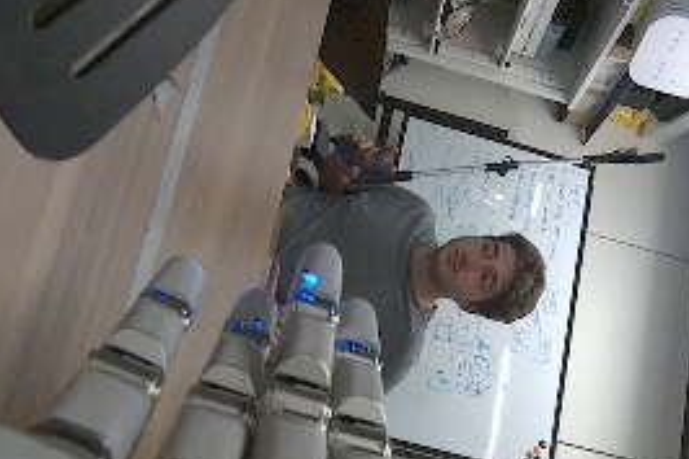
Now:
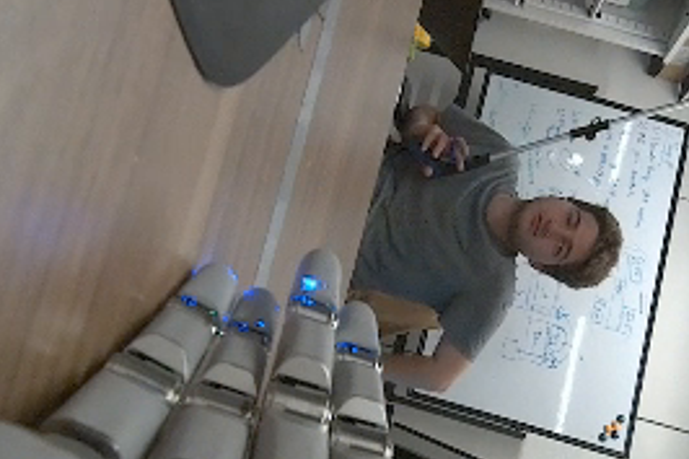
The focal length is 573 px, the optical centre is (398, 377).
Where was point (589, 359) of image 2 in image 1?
[511, 387]
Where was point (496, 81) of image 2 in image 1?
[413, 124]
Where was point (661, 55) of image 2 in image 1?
[565, 103]
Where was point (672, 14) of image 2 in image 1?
[573, 65]
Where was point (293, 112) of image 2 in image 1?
[155, 172]
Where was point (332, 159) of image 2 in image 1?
[212, 210]
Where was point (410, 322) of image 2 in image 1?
hidden
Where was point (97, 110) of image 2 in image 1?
out of view
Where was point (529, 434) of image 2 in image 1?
out of view
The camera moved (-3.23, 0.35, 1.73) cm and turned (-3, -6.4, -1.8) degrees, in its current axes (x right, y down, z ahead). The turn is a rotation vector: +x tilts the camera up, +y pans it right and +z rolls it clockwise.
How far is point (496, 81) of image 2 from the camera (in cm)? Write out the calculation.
Same point in image 1: (413, 124)
Lens distortion: small, but non-square pixels can throw off triangulation
Estimated depth ≈ 240.1 cm
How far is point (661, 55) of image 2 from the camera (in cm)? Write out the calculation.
Same point in image 1: (565, 103)
Lens distortion: small, but non-square pixels can throw off triangulation
Estimated depth ≈ 260.6 cm
